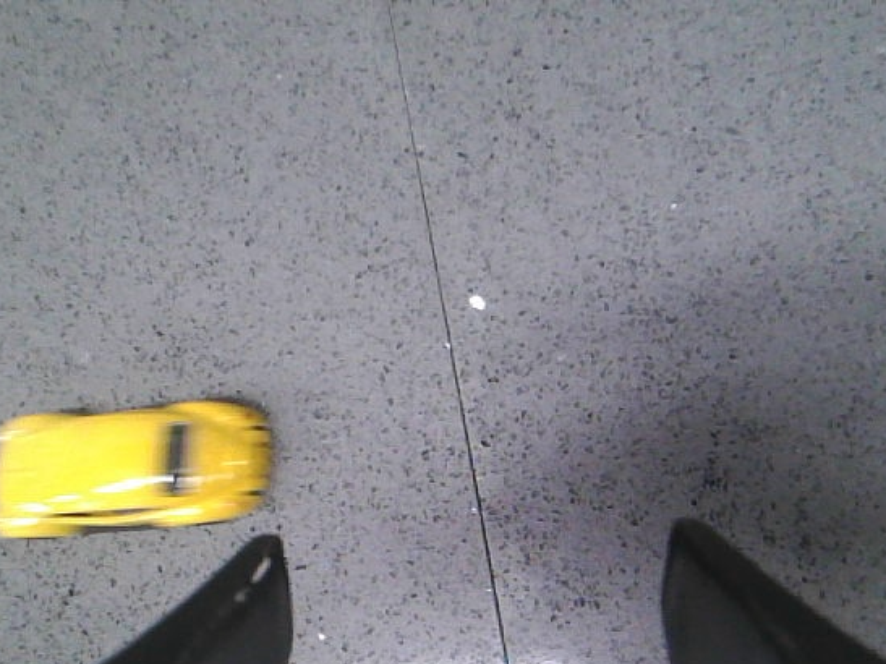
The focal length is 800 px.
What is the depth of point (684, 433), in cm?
29.1
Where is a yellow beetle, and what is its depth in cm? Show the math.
Pixel: (188, 462)
Endpoints: (121, 412), (131, 525)
Apparent size = √((131 − 121)² + (525 − 412)²) = 113 px
Physical size ≈ 4.2 cm
Distance = focal length × physical size / apparent size = 800 × 4.2 / 113 = 29.7 cm
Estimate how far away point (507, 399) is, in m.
0.305
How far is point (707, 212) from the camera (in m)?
0.307
